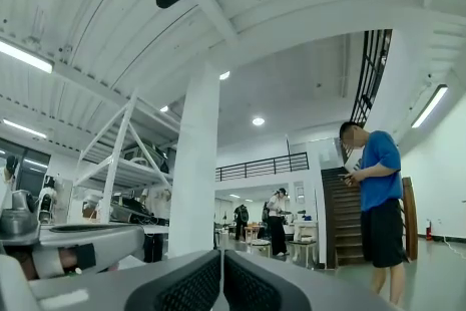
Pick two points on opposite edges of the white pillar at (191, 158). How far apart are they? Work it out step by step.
True span ≈ 31.2 cm
Endpoints: (175, 158), (215, 160)
Span in the image = √((215 − 175)² + (160 − 158)²) = 40 px
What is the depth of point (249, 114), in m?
6.30
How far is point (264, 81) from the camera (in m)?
4.58
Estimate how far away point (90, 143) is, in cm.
142.3
